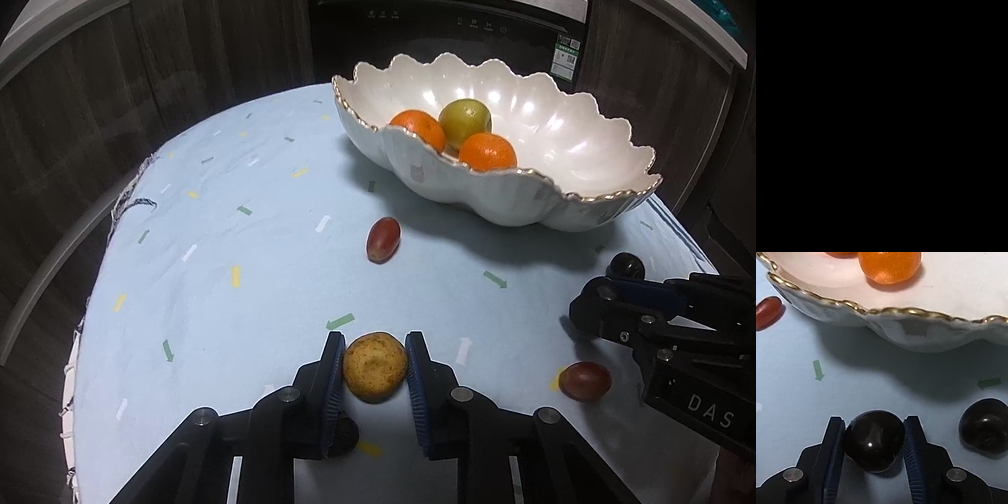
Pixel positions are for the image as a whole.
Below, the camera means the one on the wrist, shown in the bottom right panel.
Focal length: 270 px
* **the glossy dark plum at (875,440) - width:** 2.5 cm
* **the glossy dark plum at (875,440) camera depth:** 10.9 cm
